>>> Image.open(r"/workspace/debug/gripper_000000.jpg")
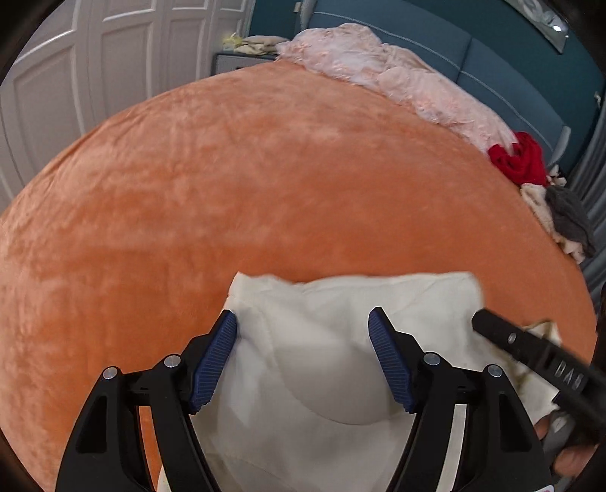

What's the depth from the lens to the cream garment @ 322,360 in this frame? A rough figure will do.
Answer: 0.12m
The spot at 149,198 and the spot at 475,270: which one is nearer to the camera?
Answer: The spot at 149,198
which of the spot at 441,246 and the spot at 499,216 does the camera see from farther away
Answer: The spot at 499,216
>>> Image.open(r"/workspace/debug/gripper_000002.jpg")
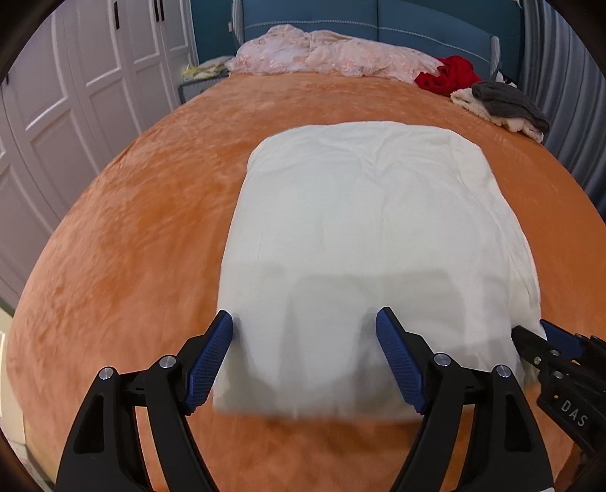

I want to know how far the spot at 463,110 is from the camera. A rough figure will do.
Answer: 0.67m
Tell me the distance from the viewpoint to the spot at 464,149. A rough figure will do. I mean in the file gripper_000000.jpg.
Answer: 0.59m
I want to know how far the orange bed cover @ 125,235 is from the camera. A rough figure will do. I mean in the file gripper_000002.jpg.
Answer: 0.26m
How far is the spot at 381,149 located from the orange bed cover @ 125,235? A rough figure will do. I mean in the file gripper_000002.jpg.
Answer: 0.33m
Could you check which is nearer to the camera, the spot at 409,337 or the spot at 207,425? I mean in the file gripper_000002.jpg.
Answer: The spot at 409,337
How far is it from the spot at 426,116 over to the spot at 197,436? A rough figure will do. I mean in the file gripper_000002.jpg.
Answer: 0.79m
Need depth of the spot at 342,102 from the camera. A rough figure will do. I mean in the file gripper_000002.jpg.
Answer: 0.56m
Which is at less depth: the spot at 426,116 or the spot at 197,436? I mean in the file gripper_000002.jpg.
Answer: The spot at 197,436
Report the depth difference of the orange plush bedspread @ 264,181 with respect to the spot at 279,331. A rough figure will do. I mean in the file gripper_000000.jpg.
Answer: 0.10m
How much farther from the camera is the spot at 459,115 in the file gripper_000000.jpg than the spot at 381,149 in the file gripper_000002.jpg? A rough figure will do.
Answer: 0.50m
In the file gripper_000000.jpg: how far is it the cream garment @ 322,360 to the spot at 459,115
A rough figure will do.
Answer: 1.05m
